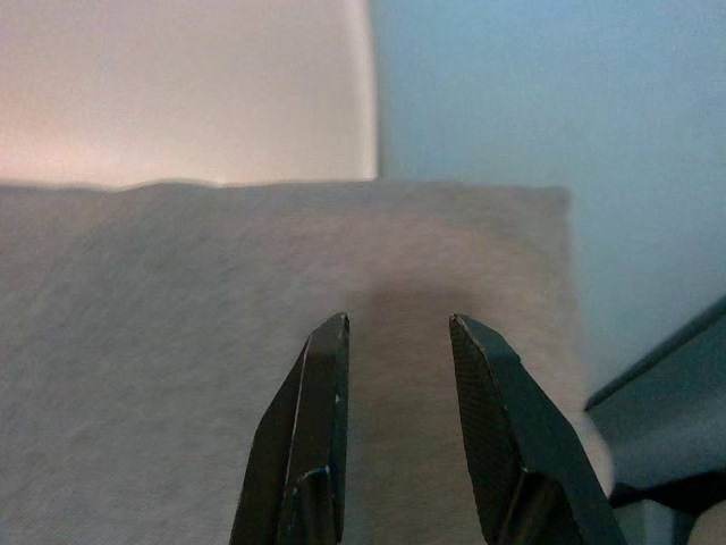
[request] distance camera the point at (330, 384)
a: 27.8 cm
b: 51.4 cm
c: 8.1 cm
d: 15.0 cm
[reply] c
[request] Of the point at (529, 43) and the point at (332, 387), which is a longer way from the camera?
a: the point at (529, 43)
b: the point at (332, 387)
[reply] a
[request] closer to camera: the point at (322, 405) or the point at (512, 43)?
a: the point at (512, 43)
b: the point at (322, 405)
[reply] b
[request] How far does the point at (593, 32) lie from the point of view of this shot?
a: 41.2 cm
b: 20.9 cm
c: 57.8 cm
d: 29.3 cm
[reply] d
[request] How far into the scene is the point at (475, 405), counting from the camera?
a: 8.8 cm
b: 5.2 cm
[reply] a
